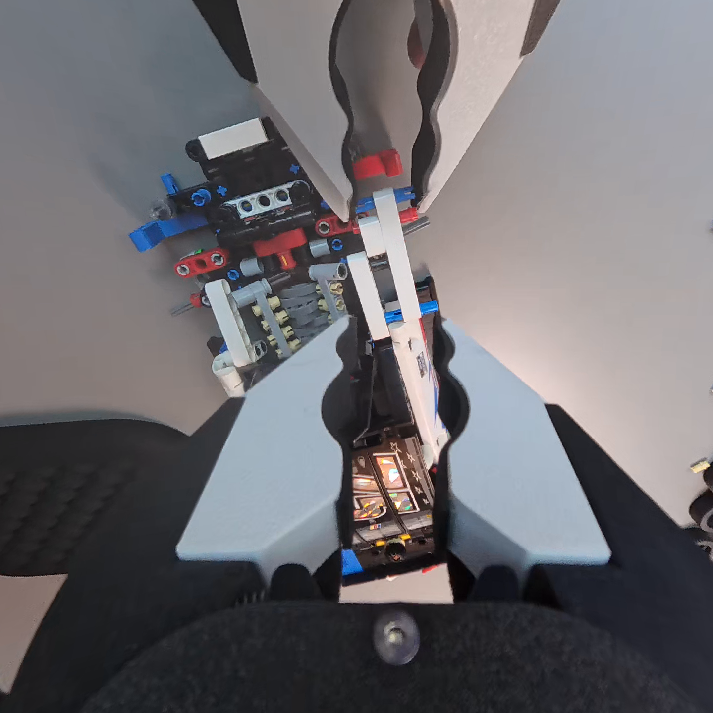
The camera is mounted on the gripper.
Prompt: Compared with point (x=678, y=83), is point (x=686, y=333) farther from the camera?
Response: Yes

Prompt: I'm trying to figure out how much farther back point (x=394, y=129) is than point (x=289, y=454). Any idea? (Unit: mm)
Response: 95 mm

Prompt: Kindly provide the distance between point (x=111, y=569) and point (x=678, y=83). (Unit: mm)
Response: 255 mm

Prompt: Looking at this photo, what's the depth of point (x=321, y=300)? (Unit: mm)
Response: 188 mm

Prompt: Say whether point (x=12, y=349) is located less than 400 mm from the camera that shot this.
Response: Yes

